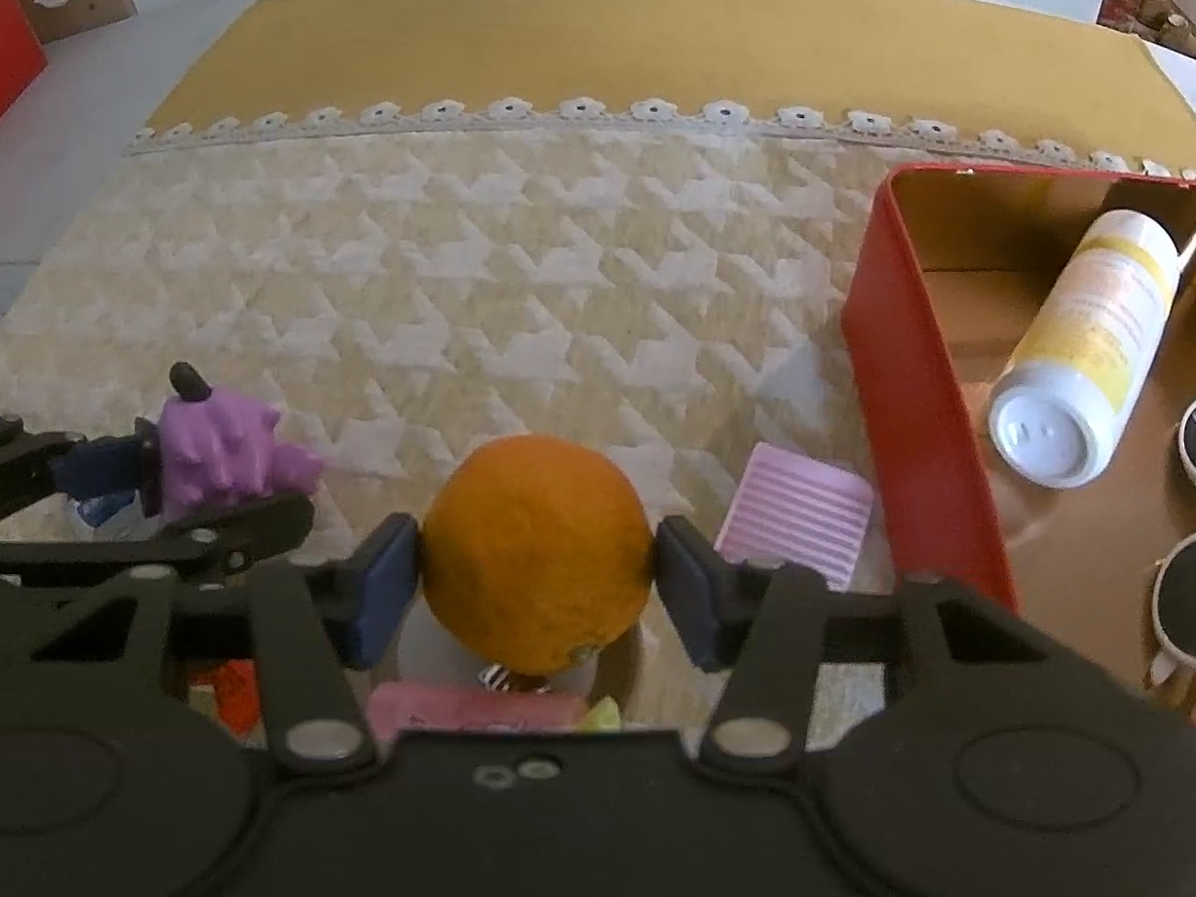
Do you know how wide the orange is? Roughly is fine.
The physical width of the orange comes out to 0.05 meters.
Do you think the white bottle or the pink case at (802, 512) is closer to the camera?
In the comparison between the white bottle and the pink case at (802, 512), the closer to the camera is the white bottle.
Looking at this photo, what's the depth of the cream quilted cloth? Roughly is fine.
In camera coordinates, the cream quilted cloth has a depth of 0.27 meters.
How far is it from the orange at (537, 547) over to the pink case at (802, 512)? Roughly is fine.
The real-world distance between the orange at (537, 547) and the pink case at (802, 512) is approximately 0.11 meters.
